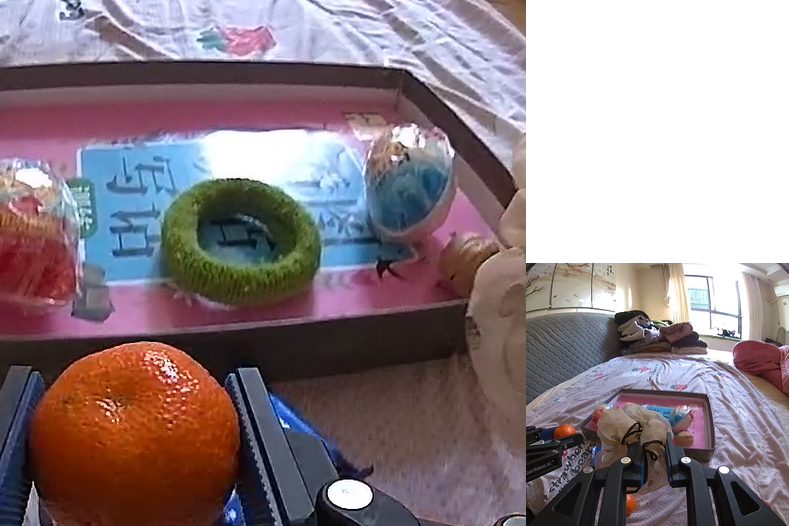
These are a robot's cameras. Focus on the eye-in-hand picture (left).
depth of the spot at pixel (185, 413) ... 95 mm
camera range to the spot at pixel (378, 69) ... 410 mm
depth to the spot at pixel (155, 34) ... 455 mm
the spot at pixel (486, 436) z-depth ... 226 mm
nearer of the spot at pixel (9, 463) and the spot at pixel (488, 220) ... The spot at pixel (9, 463)
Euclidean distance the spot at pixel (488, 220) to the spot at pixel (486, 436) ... 145 mm
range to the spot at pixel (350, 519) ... 78 mm
